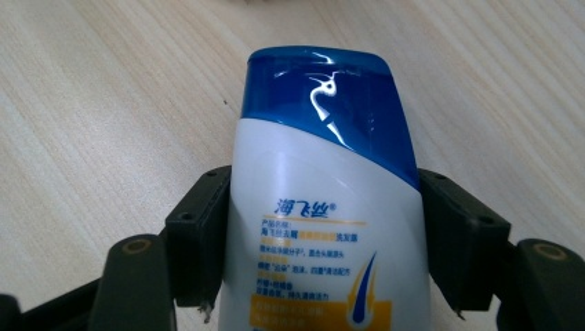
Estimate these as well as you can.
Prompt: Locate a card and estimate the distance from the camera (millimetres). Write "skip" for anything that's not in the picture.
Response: skip

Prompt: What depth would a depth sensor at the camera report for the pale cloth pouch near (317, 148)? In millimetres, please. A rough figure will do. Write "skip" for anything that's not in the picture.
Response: skip

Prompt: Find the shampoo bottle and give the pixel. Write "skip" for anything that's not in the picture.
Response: (324, 207)

